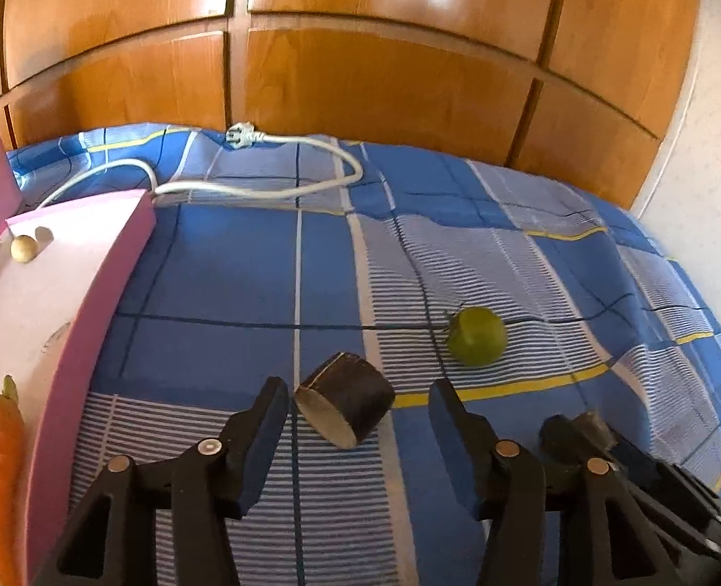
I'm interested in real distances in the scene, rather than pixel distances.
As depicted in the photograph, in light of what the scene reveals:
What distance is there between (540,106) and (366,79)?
0.250 meters

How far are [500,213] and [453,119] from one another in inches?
6.31

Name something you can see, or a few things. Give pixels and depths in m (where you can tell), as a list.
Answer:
- pink tray [113,296]: 0.144 m
- blue checked cloth [234,275]: 0.186 m
- green fruit [477,336]: 0.155 m
- small pale ball [24,247]

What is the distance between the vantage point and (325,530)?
0.100m

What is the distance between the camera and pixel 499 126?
37.2 cm

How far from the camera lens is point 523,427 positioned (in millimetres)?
143

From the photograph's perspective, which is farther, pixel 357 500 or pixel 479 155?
pixel 479 155

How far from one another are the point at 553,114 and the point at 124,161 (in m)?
0.566

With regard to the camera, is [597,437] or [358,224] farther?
[358,224]

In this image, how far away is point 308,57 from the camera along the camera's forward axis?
0.286 metres

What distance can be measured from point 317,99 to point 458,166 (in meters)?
0.183

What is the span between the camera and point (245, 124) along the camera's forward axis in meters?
0.319

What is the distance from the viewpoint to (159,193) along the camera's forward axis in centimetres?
19.4

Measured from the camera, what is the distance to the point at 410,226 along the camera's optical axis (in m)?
0.248

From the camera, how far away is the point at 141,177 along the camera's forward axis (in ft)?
0.855

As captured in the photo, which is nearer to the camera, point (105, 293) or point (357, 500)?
point (357, 500)

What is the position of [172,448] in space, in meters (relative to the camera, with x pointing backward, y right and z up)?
(-0.111, -0.082, -0.067)

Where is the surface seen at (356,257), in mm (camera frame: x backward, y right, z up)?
(-211, -3, 23)
